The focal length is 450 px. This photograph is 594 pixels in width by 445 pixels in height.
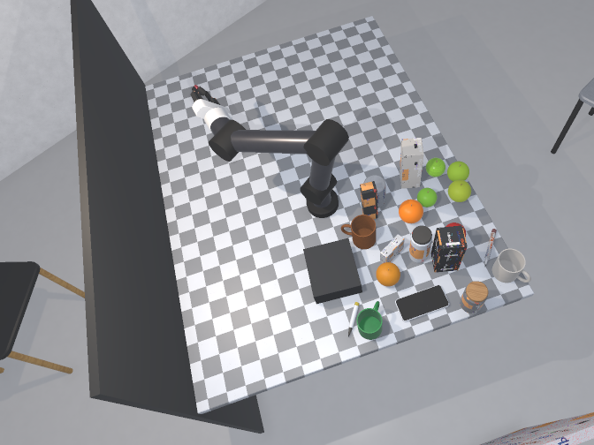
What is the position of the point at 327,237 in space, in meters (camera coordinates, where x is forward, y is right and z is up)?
(1.536, 0.108, -0.053)

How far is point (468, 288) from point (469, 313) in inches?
4.70

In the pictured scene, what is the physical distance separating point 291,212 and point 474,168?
4.592 ft

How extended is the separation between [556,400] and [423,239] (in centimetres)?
120.7

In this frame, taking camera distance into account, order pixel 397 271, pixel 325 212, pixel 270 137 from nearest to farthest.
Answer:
pixel 270 137, pixel 397 271, pixel 325 212

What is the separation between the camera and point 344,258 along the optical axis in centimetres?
141.5

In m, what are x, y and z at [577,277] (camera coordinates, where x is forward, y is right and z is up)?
(2.110, 1.393, -0.274)

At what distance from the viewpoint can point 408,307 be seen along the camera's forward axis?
136.4 cm

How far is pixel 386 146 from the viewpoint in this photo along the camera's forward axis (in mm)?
1675

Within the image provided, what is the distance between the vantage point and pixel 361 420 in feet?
6.541

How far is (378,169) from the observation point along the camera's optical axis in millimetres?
1631

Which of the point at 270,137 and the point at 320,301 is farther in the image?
the point at 320,301

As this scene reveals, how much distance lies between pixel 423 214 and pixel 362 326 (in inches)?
17.47

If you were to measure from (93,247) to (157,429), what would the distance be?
142.4 centimetres

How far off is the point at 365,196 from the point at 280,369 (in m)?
0.592

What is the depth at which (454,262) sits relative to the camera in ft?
4.401

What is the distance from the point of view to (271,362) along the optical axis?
4.496ft

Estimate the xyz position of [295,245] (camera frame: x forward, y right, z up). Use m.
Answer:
(1.545, -0.002, -0.077)

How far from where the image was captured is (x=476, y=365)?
2.009m

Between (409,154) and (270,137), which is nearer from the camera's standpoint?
(270,137)

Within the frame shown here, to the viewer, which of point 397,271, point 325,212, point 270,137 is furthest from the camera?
point 325,212

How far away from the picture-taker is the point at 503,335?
2.049 m
